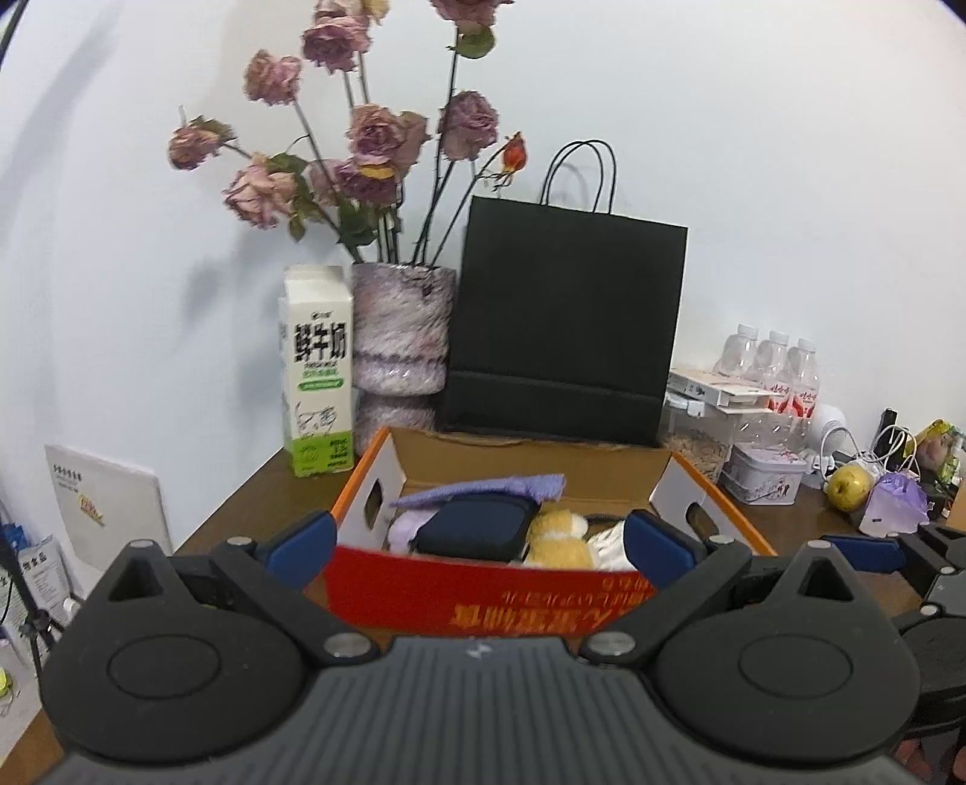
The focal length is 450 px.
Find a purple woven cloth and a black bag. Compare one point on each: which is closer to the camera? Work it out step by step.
Purple woven cloth: pixel (541, 489), depth ≈ 35.1 cm
Black bag: pixel (565, 317), depth ≈ 49.4 cm
Compare the depths: 35.1 < 49.4
Closer to the camera: purple woven cloth
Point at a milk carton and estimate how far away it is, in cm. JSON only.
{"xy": [317, 304], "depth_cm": 44.6}
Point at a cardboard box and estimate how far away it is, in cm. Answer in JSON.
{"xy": [421, 595], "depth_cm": 26.9}
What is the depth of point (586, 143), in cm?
50.9
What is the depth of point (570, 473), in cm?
49.1
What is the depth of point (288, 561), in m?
0.11
